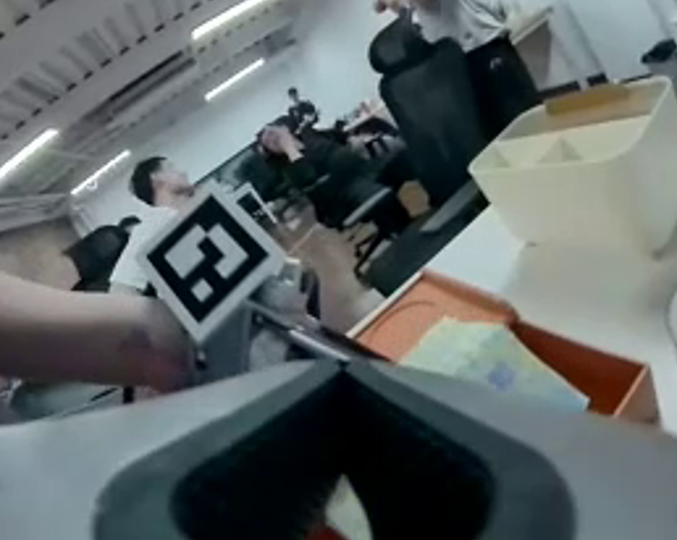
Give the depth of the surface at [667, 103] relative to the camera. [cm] 26.6 cm.
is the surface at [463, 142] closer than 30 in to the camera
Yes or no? No.
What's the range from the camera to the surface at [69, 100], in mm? 3452 mm.
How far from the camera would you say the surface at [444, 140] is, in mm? 1230 mm.
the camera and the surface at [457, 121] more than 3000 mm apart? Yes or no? No.
